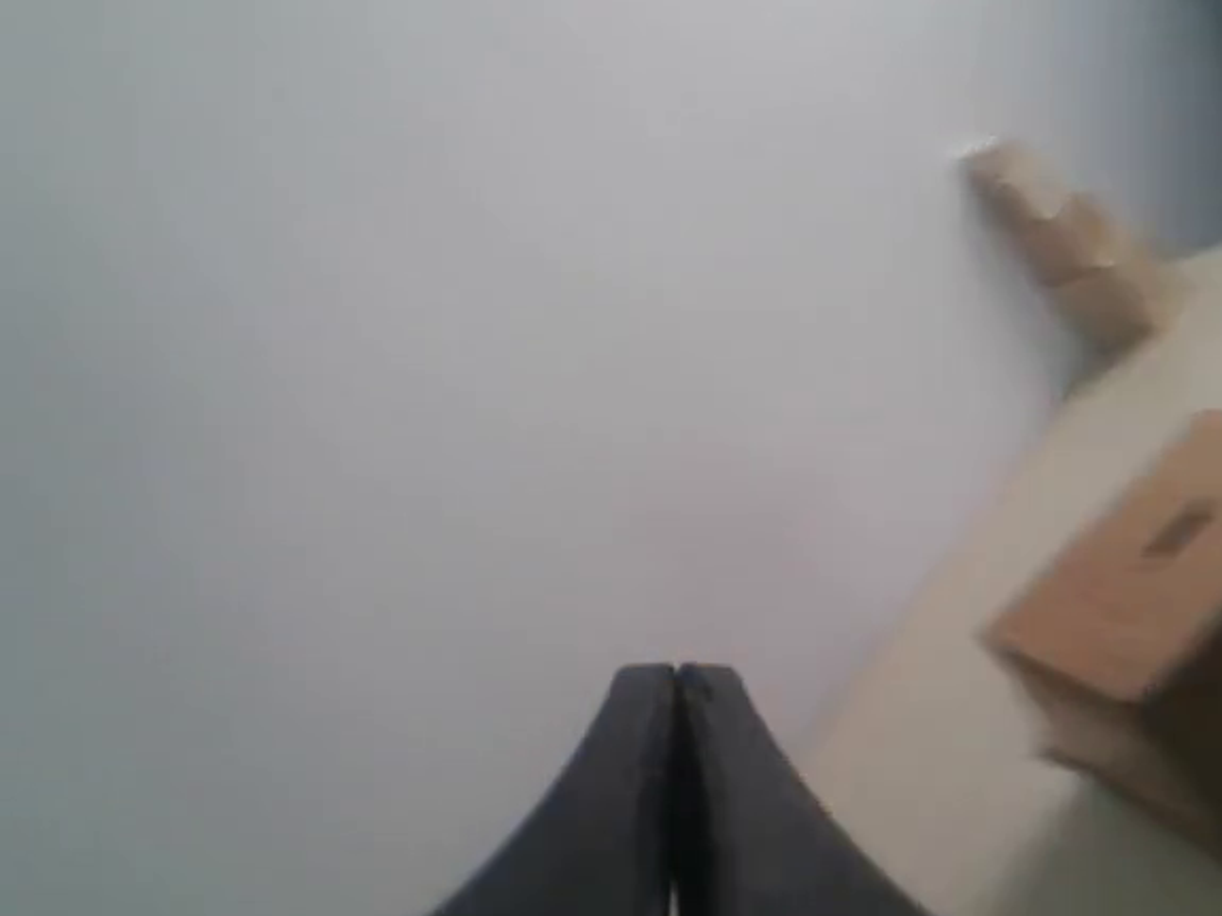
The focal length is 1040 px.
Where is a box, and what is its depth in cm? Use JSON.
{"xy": [1182, 647], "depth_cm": 44.7}
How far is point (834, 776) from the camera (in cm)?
75.2
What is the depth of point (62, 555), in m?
0.579
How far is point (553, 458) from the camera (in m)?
0.725
